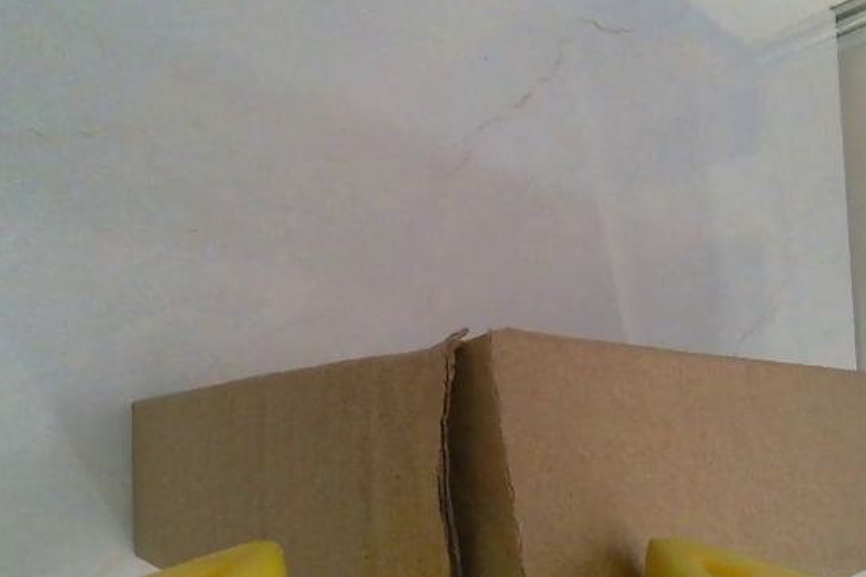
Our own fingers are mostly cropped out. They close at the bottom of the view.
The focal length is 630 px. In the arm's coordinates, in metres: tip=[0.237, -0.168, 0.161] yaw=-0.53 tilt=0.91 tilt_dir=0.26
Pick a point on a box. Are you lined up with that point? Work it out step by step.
Box: pixel (579, 484)
Going straight down, the gripper lands at: (462, 572)
Offset right in the picture ≈ 0.010 m
Offset up in the picture ≈ 0.013 m
Picture right, in the arm's axes = (cos(yaw), sin(yaw)) = (cos(-0.53), sin(-0.53)) = (0.863, -0.506)
Picture up, in the arm's axes = (-sin(yaw), cos(yaw)) = (0.506, 0.863)
Move = offset right × picture right + offset up × picture up = 0.010 × (0.863, -0.506) + 0.013 × (0.506, 0.863) = (0.015, 0.006) m
New position = tip + move = (0.237, -0.168) + (0.015, 0.006) = (0.252, -0.162) m
Length of the move = √(0.015² + 0.006²) = 0.016 m
Lined up (within 0.02 m)? 0.016 < 0.02, so yes
